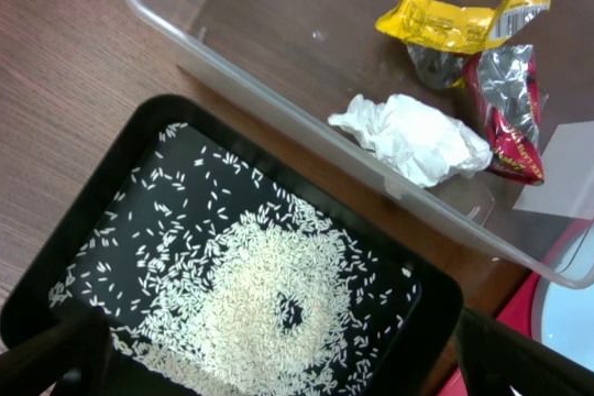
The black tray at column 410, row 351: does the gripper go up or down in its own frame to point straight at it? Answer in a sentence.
In the tool frame, the vertical direction toward the black tray at column 410, row 351 is down.
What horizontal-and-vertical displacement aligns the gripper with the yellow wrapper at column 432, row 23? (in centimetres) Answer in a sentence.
For a straight-on approach to the yellow wrapper, shift the end effector 10.5 centimetres to the right and 7.3 centimetres up.
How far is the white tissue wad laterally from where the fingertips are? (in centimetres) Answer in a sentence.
The left/right displacement of the white tissue wad relative to the tool tip is 9.7 centimetres to the right.
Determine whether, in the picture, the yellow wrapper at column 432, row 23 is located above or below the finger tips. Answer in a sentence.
The yellow wrapper at column 432, row 23 appears above the finger tips in the picture.
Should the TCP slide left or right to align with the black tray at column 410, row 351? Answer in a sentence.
To reach the black tray, the hand has to go right.
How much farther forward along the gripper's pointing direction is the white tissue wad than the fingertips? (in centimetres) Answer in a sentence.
The approach depth from the fingertips to the white tissue wad is about 17.6 centimetres.
